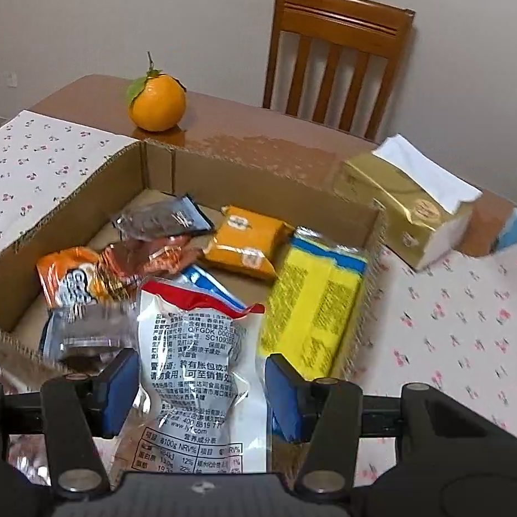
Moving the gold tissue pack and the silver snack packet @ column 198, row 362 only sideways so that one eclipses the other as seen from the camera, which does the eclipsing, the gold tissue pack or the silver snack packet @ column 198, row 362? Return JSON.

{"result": "the silver snack packet"}

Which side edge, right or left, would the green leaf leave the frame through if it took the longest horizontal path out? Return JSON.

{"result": "right"}

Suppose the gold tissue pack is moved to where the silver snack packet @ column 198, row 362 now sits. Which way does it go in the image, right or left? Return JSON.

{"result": "left"}

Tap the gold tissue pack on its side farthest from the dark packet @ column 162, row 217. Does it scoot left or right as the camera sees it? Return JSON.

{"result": "left"}

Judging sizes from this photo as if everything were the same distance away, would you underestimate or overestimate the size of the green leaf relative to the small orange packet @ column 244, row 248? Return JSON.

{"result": "underestimate"}

